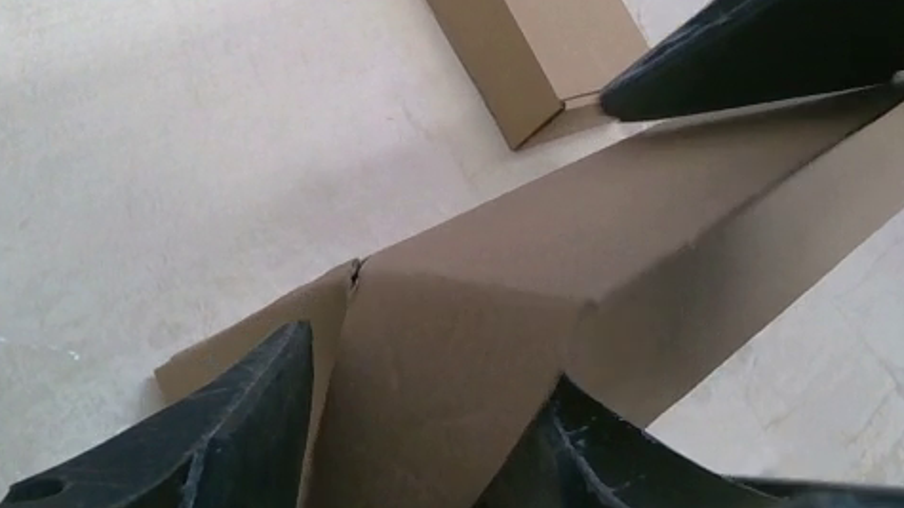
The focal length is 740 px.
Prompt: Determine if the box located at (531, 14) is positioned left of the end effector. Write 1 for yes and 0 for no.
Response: 0

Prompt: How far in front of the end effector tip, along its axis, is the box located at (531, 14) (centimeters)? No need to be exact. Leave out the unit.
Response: 27

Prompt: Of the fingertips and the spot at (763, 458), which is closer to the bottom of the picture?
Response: the spot at (763, 458)

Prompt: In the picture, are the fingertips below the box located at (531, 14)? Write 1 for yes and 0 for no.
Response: 1

